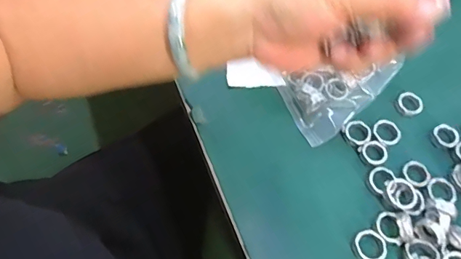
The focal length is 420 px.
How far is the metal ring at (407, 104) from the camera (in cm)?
37.4
